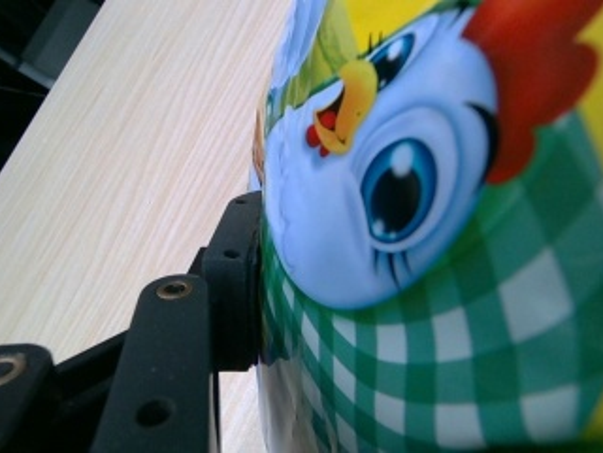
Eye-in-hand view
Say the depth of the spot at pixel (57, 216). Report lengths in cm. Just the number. 32.5
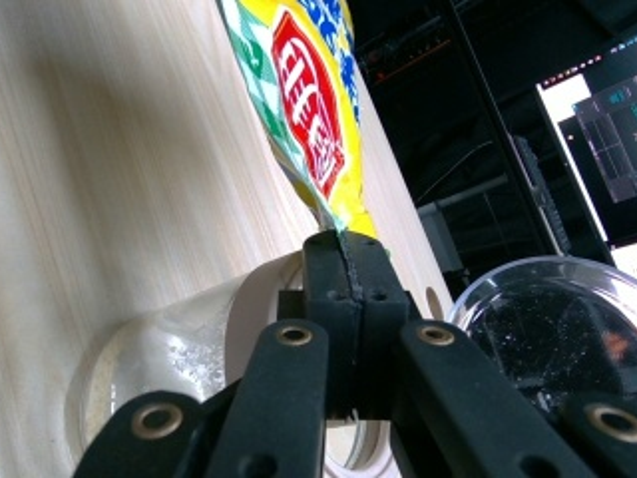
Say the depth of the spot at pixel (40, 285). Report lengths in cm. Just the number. 15.9
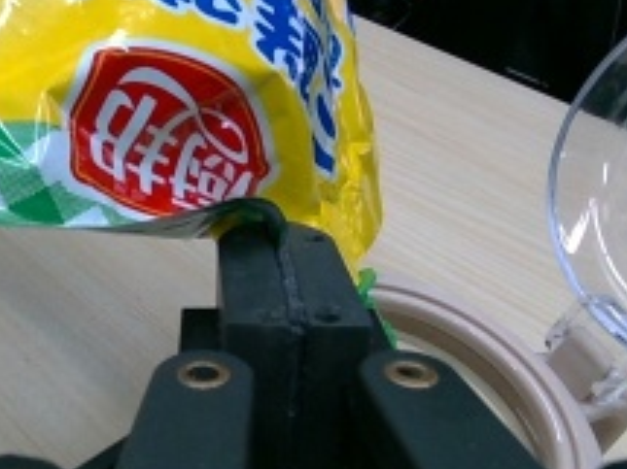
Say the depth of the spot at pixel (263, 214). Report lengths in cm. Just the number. 10.7
